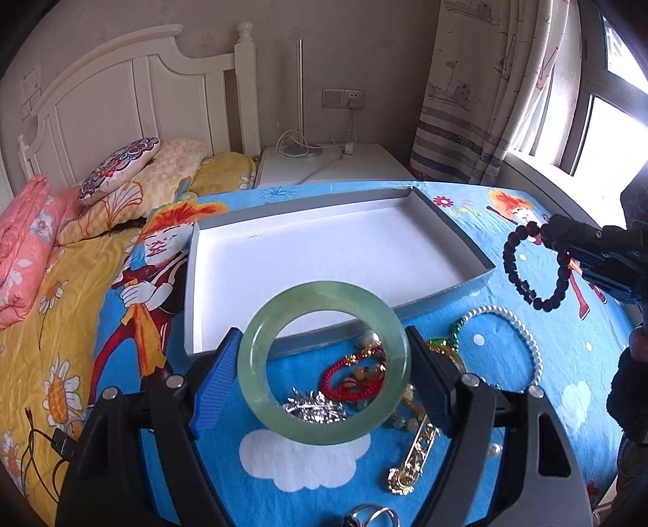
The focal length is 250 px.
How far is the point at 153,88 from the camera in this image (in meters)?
0.632

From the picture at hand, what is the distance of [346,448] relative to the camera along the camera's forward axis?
0.137 meters

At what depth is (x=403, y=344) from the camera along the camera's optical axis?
93 millimetres

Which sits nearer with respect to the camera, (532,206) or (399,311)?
(399,311)

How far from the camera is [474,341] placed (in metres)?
0.193

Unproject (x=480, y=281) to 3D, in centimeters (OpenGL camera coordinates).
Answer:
(15.9, -1.5, -21.8)

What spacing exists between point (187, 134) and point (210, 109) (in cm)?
14.5

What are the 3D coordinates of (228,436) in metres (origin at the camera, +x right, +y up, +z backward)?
(-0.067, -0.120, -0.138)

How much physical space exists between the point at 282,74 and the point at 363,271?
0.927 meters

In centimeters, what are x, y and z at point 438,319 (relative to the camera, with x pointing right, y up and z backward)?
(10.7, -4.9, -21.2)

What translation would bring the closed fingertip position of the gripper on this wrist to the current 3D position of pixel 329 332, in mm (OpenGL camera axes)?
(5, -12, -46)

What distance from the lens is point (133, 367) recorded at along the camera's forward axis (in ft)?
0.537

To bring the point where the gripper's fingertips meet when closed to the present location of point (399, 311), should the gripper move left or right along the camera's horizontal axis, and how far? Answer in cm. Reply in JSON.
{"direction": "right", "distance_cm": 6.1}

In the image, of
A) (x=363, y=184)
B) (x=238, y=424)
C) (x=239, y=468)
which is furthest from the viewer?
(x=363, y=184)

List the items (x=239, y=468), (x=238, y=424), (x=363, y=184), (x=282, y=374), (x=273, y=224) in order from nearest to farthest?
(x=239, y=468)
(x=238, y=424)
(x=282, y=374)
(x=273, y=224)
(x=363, y=184)

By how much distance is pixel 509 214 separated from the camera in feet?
1.190

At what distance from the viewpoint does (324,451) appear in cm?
13.5

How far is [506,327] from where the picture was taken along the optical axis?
0.656 feet

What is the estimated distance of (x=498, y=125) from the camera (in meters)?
0.472

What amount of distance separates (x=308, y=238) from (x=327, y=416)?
192 millimetres

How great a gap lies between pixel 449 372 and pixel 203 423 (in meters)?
0.082

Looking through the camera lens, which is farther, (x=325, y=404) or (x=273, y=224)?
(x=273, y=224)

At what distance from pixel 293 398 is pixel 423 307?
129 millimetres

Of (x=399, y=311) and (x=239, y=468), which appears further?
(x=399, y=311)

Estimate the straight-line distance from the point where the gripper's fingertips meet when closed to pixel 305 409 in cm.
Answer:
6.8

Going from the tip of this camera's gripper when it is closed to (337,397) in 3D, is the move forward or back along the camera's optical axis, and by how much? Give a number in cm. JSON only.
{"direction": "forward", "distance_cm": 3.0}

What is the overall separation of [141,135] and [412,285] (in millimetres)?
1174
